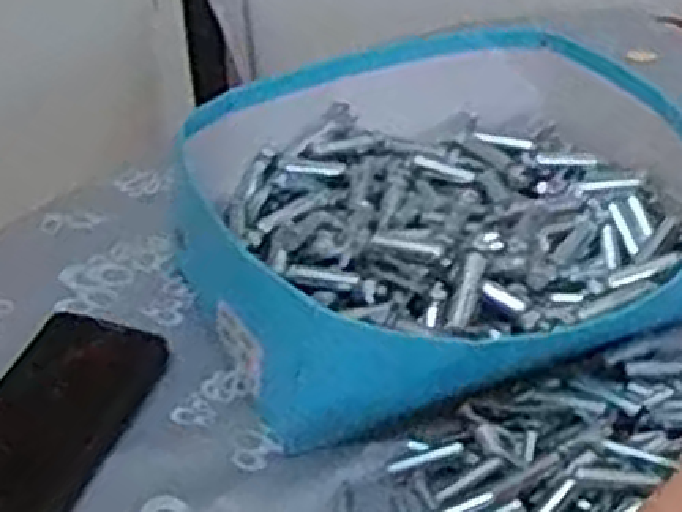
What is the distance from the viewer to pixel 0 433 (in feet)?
2.047

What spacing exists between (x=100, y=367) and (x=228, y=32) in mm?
852

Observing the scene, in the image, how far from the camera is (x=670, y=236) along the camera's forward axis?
67.3 centimetres

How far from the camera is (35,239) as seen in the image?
756 mm

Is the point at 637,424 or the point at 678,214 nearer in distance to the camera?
the point at 637,424

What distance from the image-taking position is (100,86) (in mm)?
1431

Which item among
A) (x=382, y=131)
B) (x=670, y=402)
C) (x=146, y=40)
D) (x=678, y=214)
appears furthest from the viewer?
(x=146, y=40)

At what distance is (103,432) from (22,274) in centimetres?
14.4

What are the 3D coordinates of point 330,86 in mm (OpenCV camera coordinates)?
(-7, -109, 762)

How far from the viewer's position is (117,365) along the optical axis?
664 mm

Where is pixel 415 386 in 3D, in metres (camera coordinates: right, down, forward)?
(0.038, 0.066, 0.601)

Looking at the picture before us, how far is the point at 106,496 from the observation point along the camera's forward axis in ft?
1.941

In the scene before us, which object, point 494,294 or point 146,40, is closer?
point 494,294

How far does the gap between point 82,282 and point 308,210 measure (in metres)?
0.153

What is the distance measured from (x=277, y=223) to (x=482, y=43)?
22.3cm

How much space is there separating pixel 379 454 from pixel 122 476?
5.24 inches

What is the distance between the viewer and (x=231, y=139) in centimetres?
72.5

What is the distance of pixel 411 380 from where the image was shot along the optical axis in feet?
1.967

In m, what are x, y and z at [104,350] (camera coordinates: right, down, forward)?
(-0.135, 0.054, 0.671)

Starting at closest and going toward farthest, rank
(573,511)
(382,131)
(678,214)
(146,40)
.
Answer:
(573,511) → (678,214) → (382,131) → (146,40)

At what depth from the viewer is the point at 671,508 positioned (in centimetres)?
45.4

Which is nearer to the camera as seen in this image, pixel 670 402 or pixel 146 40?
pixel 670 402

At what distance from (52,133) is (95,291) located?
2.503ft
